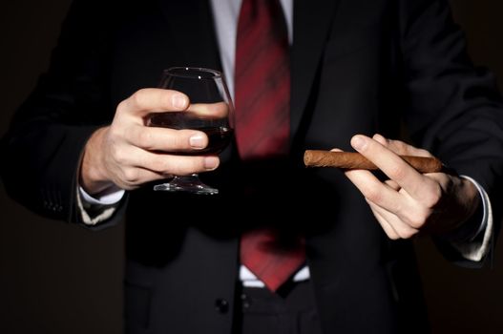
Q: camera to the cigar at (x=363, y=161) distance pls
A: about 80 cm
